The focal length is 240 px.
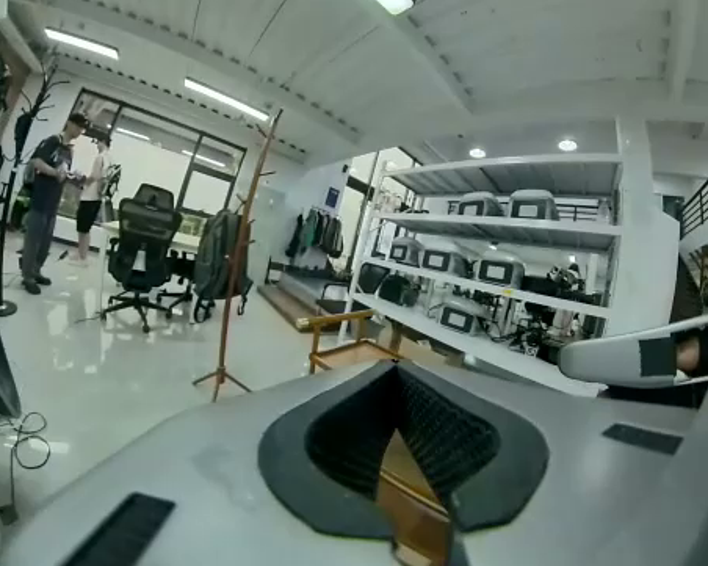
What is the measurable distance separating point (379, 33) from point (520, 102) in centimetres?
142.4

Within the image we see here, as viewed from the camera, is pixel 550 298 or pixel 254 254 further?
pixel 254 254

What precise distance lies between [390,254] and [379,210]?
16.90 inches

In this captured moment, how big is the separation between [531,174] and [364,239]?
150.3 cm

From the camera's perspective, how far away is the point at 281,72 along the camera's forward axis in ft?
6.80

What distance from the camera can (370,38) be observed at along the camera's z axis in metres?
1.38

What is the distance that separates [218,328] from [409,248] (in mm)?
1968

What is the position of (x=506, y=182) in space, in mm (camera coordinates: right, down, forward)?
(1188, -765, 1507)

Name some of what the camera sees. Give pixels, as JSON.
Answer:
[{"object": "rack", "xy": [350, 337]}]

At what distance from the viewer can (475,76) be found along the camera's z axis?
4.792 feet

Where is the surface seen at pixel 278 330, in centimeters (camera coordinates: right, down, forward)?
(-83.5, 52.4, 262.3)

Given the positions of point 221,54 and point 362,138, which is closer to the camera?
point 221,54

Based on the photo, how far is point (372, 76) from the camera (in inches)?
73.60

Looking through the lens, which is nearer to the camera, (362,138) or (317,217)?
(362,138)

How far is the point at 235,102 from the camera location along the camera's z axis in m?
2.29

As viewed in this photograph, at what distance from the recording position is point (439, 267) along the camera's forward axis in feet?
5.41

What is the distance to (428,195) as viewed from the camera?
2360 mm

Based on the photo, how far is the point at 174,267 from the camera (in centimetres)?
213.2
